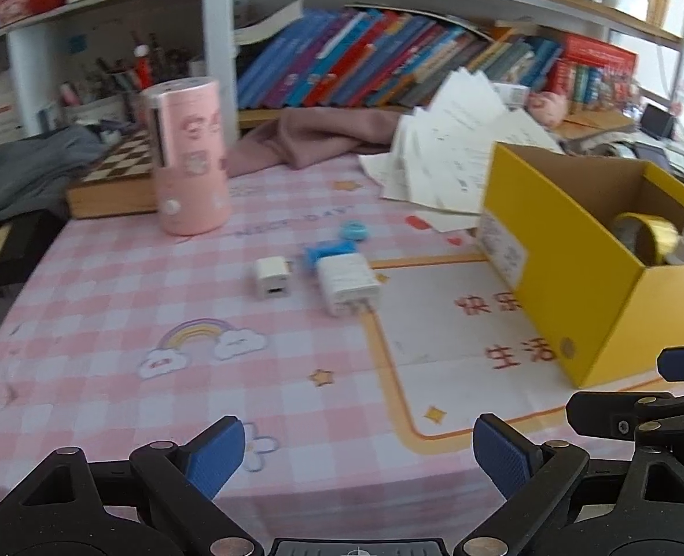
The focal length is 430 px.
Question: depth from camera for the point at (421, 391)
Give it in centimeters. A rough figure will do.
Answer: 29 cm

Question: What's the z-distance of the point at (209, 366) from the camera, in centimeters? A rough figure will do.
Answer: 31 cm

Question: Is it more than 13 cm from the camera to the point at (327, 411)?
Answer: Yes

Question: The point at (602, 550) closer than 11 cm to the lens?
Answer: Yes

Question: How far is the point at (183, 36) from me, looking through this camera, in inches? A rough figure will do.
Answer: 31 in

